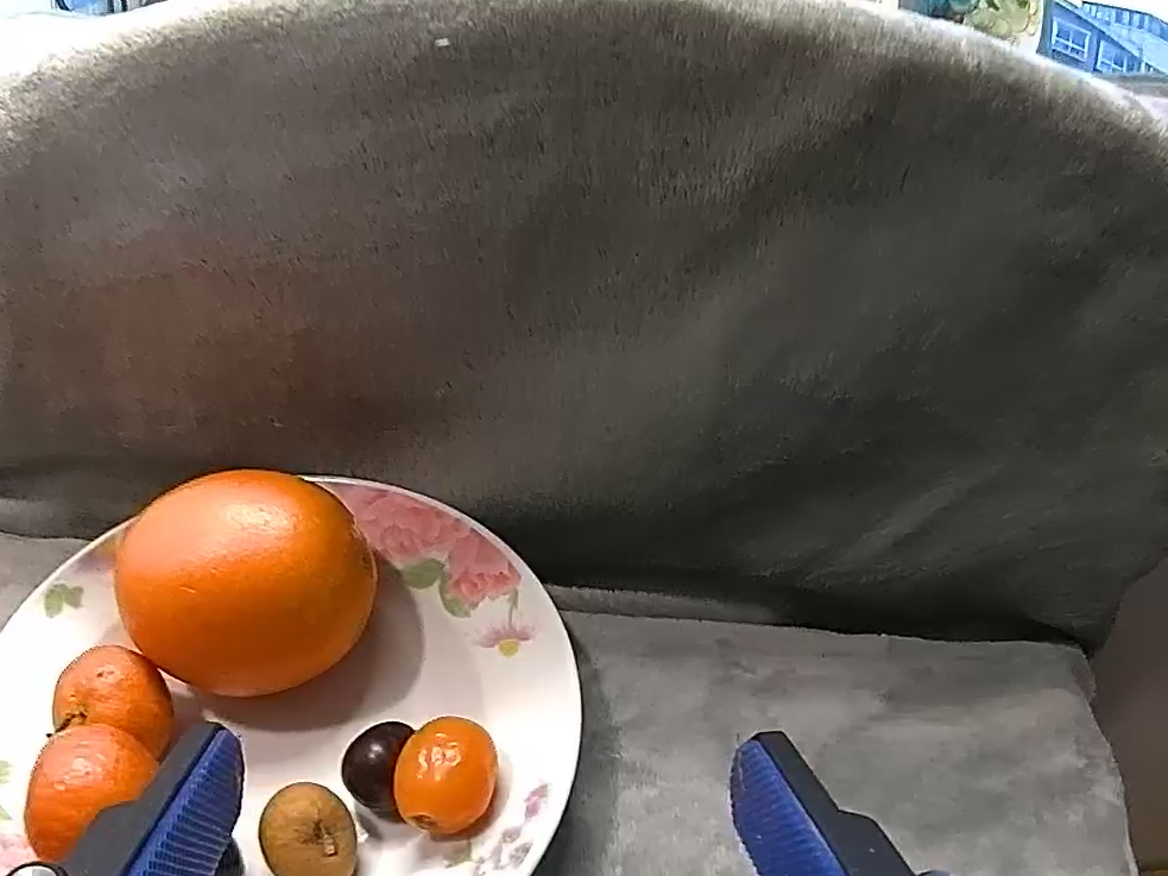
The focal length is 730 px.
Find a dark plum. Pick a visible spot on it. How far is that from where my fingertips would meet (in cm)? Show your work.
Where the fingertips would meet: at (488, 746), depth ≈ 12.9 cm
Dark plum: at (376, 762), depth ≈ 17.6 cm
Ahead = object depth - fingertip depth = 17.6 - 12.9 = 4.7 cm
Right of the fingertips ≈ -2.8 cm
Down from the fingertips ≈ 1.8 cm
Distance = sqrt(ahead^2 + right^2 + down^2) = sqrt(4.7^2 + (-2.8)^2 + 1.8^2) = 5.8 cm
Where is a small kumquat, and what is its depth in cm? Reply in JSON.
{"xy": [447, 771], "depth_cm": 16.1}
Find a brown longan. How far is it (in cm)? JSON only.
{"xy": [307, 837], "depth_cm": 15.9}
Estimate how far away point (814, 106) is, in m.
0.134
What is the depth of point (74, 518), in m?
0.278
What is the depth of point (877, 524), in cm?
20.2
